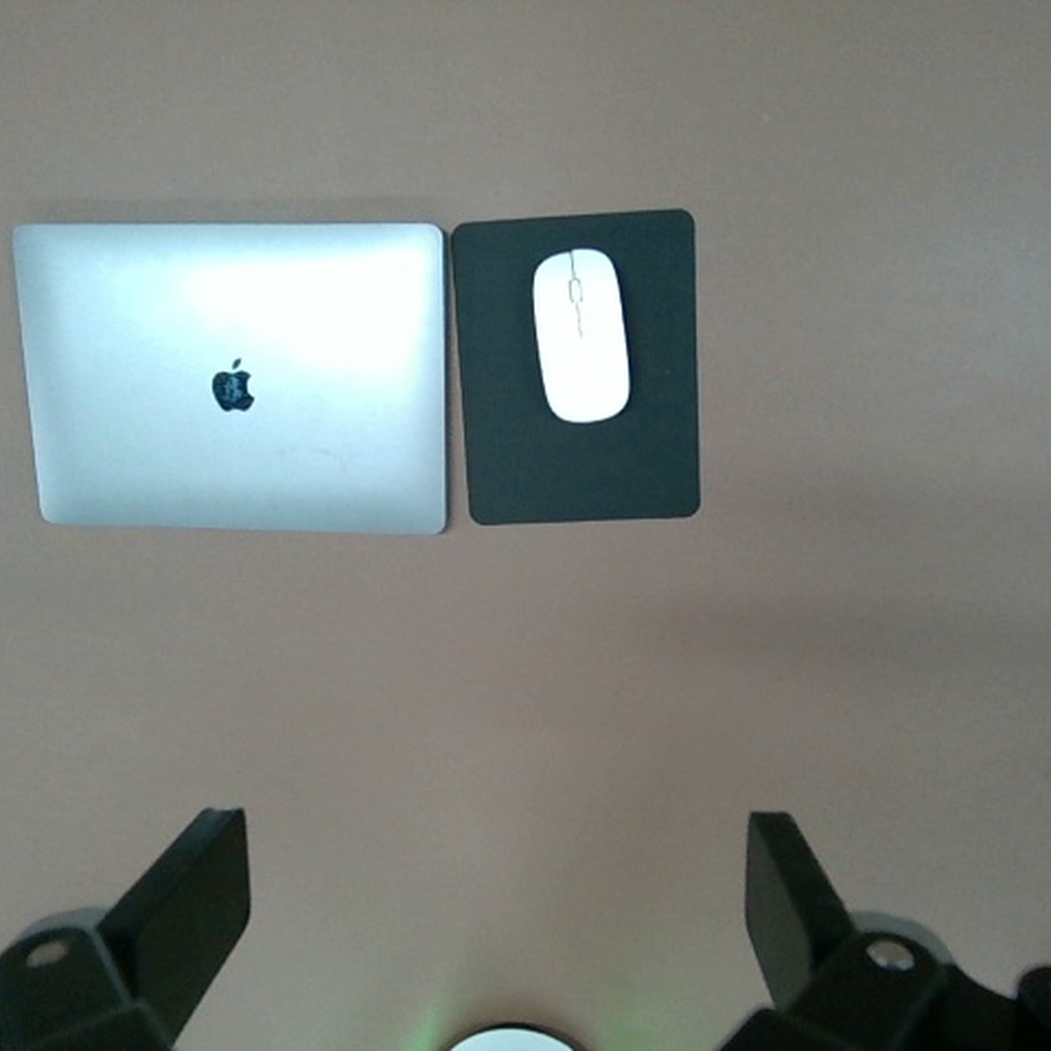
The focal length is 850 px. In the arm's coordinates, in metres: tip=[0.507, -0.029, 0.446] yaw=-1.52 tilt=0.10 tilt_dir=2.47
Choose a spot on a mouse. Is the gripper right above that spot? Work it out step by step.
Mouse: at (583, 360)
Where the gripper would land: (575, 521)
Gap right in the picture ≈ 0.008 m
Gap up in the picture ≈ 0.113 m
Picture right, in the arm's axes = (cos(yaw), sin(yaw)) = (cos(-1.52), sin(-1.52)) = (0.051, -0.999)
Picture up, in the arm's axes = (-sin(yaw), cos(yaw)) = (0.999, 0.051)
Move = gap right × picture right + gap up × picture up = 0.008 × (0.051, -0.999) + 0.113 × (0.999, 0.051) = (0.113, -0.002) m
New position = tip + move = (0.507, -0.029) + (0.113, -0.002) = (0.620, -0.031) m
Length of the move = √(0.113² + (-0.002)²) = 0.113 m
Lined up (within 0.02 m)? 0.113 ≥ 0.02, so no
